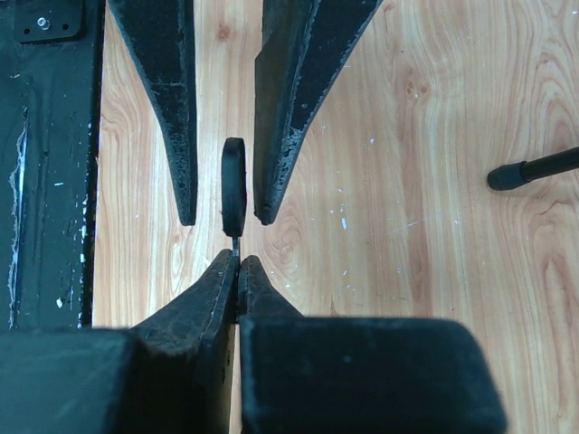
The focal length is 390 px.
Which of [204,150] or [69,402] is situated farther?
[204,150]

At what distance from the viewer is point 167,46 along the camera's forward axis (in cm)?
7.9

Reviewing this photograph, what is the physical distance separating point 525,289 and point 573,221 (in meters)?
0.061

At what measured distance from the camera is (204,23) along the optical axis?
341 millimetres

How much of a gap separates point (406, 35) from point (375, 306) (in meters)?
0.221

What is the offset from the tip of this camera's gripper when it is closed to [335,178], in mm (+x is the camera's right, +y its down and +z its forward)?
(55, -48, 167)

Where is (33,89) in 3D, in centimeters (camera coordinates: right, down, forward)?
(-24.0, -12.0, 34.2)

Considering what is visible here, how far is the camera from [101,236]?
322 millimetres

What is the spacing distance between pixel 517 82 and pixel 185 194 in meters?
0.308

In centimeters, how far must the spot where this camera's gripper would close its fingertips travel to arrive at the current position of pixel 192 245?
17.9

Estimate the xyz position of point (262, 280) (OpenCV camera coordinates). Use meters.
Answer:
(-0.008, 0.018, 0.112)

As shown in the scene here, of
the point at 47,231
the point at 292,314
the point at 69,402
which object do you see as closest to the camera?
the point at 69,402

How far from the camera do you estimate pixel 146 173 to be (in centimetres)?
32.7

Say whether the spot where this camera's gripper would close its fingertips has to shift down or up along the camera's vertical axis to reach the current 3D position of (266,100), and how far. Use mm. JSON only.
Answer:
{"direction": "up", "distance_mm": 51}

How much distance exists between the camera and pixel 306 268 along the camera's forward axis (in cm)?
30.8

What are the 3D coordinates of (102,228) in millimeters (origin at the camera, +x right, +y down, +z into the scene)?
(-162, 10, 323)

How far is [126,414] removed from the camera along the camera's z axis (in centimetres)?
3.7

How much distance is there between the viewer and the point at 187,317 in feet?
0.274

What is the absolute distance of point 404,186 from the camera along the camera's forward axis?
0.311 metres

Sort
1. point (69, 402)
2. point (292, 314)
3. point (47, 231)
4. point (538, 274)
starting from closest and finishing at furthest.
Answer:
1. point (69, 402)
2. point (292, 314)
3. point (538, 274)
4. point (47, 231)

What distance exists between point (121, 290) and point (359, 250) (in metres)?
0.198

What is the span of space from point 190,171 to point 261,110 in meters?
0.031

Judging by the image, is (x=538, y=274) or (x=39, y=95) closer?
(x=538, y=274)

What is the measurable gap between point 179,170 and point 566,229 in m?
0.304

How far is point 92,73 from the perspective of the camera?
342mm

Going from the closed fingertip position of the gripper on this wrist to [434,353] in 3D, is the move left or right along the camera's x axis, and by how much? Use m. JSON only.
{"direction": "right", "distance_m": 0.032}

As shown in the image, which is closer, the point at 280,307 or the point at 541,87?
the point at 280,307
